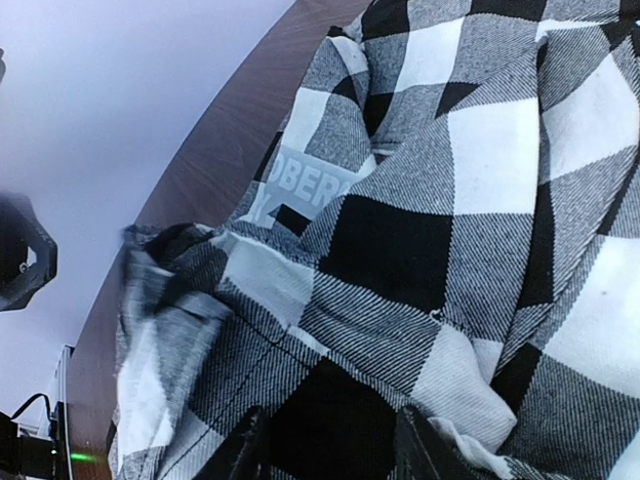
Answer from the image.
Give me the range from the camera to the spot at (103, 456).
Around 0.255 meters.
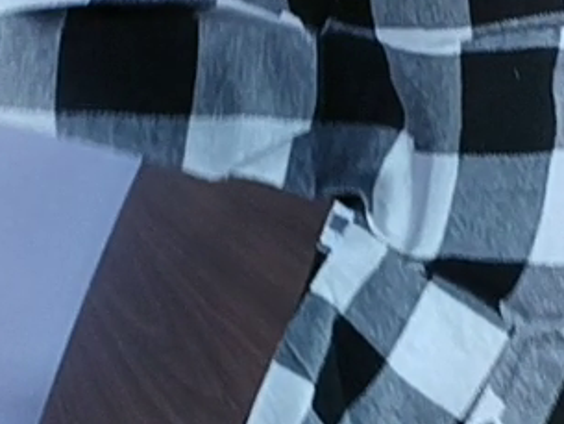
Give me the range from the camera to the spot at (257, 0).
Around 0.216 meters.
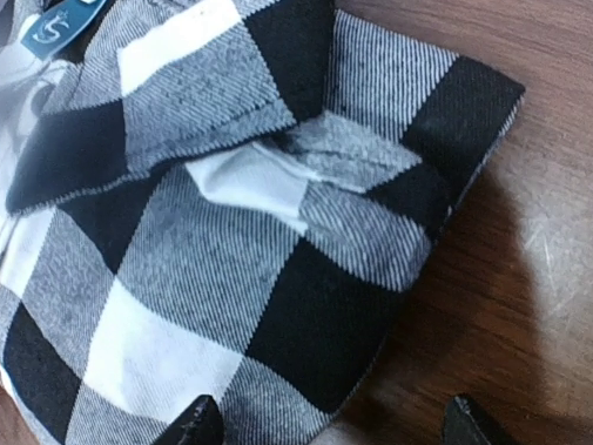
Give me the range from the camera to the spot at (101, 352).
Around 0.097 meters.
